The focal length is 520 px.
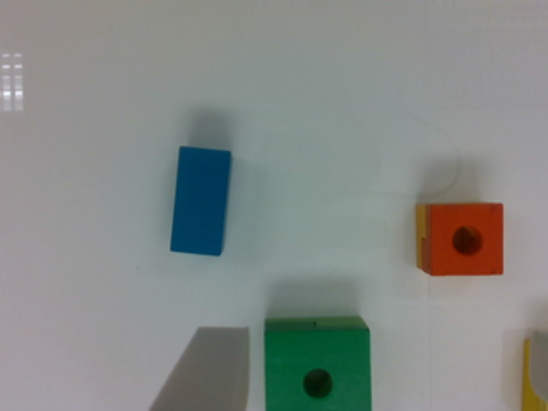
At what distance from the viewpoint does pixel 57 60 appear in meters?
0.32

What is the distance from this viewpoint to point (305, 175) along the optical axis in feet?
1.06

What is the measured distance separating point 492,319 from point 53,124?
293 millimetres

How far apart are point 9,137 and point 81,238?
0.245ft

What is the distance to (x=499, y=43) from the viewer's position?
32.1 centimetres

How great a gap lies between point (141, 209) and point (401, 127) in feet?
0.55

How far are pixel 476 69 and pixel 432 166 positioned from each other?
0.212ft

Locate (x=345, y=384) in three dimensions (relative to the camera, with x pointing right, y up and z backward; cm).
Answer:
(3.9, -10.2, -29.7)

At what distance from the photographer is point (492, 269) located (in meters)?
0.29

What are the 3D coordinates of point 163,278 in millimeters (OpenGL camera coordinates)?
(-69, -46, -325)

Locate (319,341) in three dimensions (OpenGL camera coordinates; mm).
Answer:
(25, -78, -297)

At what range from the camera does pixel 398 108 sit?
0.32 meters

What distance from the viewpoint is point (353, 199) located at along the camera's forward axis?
324mm

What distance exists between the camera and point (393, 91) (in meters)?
0.32

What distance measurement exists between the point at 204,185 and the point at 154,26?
0.10 m

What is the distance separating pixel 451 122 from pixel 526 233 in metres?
0.08

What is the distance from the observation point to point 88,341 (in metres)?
0.33

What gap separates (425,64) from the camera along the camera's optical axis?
32.1 centimetres
